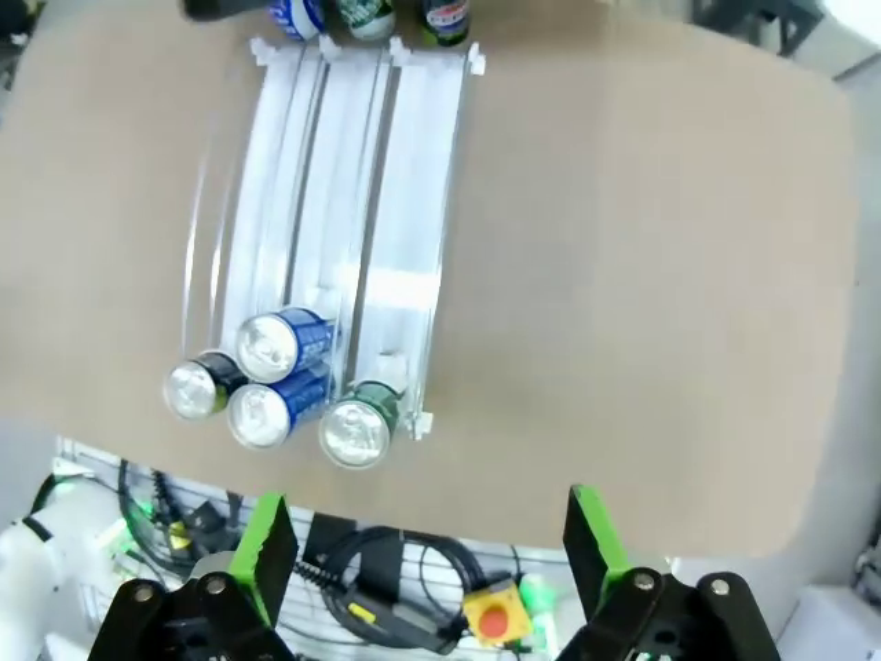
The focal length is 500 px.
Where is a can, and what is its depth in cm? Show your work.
Position in the image: (282, 343)
Endpoints: (276, 313), (295, 371)
Size in pixels = √((295 - 276)² + (371 - 313)²) = 61 px
Physical size ≈ 4.4 cm
Distance from the camera = focal length × physical size / size in pixels = 500 × 4.4 / 61 = 36.1 cm
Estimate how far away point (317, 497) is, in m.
0.51
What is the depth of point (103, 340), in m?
0.51
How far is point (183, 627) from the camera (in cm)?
8.1
